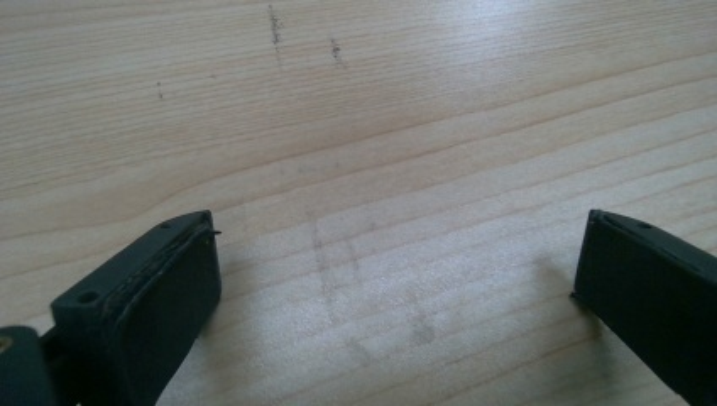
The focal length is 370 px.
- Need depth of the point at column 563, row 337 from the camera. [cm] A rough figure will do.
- I'd estimate 9 cm.
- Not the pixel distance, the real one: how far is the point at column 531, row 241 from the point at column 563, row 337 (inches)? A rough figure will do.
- Straight line: 1 in.
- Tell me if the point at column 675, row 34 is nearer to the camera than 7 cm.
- nope
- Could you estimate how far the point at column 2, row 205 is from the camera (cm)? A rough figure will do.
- I'd say 11 cm.
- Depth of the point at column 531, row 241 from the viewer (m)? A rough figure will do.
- 0.10 m, roughly.
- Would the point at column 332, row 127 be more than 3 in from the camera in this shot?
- yep
